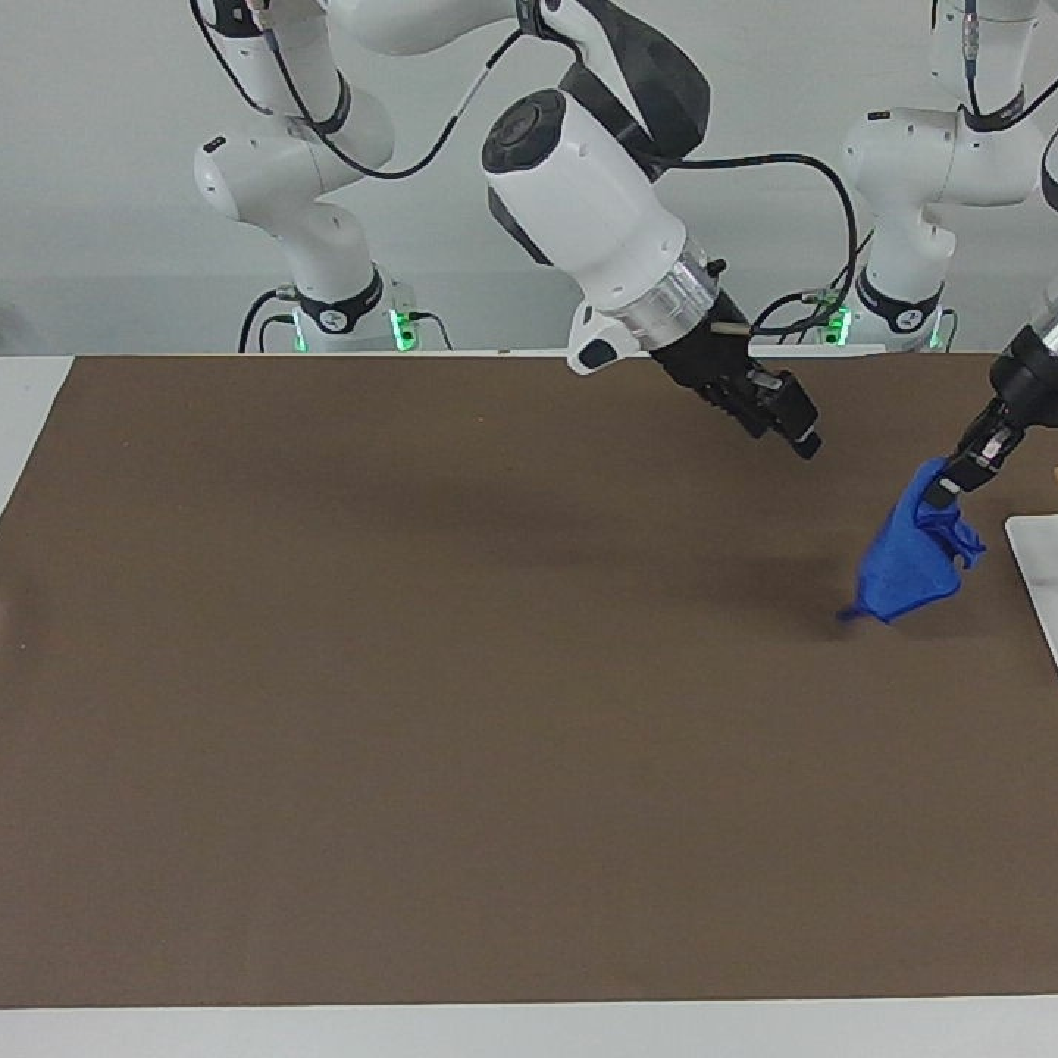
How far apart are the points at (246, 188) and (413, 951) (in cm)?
86.2
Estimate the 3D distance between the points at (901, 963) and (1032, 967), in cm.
11.6
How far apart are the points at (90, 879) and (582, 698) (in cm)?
48.4
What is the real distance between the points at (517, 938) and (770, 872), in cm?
24.1
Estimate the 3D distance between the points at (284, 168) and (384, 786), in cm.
72.9
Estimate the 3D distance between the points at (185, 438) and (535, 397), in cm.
44.6
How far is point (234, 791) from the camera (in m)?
0.881
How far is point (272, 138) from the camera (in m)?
1.066
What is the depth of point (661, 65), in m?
0.627
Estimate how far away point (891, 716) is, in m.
0.944
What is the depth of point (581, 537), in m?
1.071
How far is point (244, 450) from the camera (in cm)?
113.5
